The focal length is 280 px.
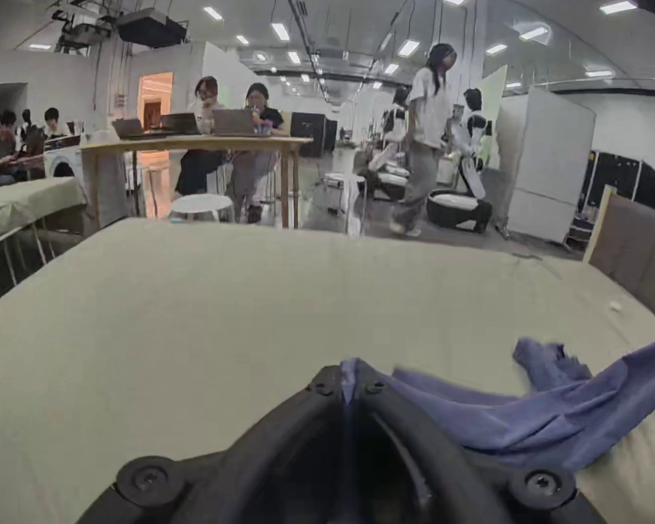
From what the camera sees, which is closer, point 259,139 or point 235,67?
point 259,139

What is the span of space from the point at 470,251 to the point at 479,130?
2.148 m

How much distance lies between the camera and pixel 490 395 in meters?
0.329

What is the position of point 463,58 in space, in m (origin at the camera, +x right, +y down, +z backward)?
(2.727, -4.163, -4.168)

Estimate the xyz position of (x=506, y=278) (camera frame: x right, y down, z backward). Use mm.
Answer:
(529, 53, -703)

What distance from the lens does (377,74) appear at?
6.740 meters

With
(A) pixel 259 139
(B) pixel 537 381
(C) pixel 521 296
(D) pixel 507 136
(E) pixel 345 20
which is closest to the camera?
(B) pixel 537 381

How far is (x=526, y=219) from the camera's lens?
103.60 inches

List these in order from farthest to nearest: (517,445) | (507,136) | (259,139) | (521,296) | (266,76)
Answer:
(266,76), (507,136), (259,139), (521,296), (517,445)

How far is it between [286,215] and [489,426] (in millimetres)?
1603

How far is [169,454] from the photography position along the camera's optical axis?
0.751ft

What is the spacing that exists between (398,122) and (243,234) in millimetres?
3040

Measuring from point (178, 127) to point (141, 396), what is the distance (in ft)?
6.448

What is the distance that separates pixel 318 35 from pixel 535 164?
6877 millimetres

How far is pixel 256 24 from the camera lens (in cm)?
537.2

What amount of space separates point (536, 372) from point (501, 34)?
27.579 feet

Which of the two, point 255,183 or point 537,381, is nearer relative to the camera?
point 537,381

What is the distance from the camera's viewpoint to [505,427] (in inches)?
10.37

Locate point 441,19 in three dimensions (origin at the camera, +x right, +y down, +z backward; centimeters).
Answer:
(227.7, -500.2, -386.1)

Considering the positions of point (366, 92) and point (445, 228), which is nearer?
point (445, 228)

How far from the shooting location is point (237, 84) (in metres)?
6.813

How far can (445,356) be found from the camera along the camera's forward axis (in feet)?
1.375

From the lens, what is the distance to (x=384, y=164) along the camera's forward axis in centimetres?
352.0
